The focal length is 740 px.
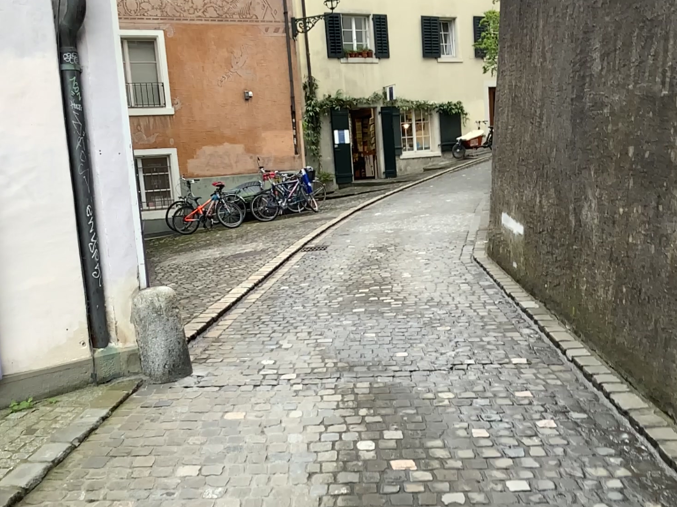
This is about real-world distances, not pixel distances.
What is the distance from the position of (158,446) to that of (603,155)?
2.97m

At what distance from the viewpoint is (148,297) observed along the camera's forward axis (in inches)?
171

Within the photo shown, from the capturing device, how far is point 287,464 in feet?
10.6

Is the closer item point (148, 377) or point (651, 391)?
point (651, 391)

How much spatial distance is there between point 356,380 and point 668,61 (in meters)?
2.31

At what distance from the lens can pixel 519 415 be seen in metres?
3.64

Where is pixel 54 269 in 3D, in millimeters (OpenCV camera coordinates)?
(-1585, 92, 4085)

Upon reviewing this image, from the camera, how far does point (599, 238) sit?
441 centimetres

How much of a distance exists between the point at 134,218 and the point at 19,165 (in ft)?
2.38

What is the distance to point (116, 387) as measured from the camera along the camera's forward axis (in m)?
4.14

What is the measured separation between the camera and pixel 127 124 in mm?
4380

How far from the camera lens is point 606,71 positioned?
4.36 m

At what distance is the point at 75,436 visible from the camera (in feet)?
11.5

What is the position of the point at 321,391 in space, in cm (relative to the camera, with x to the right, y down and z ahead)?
(-9, 77, 413)

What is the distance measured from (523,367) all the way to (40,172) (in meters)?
2.97

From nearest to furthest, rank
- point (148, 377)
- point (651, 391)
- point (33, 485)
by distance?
point (33, 485)
point (651, 391)
point (148, 377)

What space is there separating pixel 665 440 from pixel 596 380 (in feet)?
2.76

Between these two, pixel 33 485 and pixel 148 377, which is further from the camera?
pixel 148 377

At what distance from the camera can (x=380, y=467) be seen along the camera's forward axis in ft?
10.4

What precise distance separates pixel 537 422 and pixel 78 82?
3086 millimetres

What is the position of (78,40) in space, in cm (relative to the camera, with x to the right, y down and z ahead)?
(-147, -121, 418)

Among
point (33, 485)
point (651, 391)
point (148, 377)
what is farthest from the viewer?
point (148, 377)
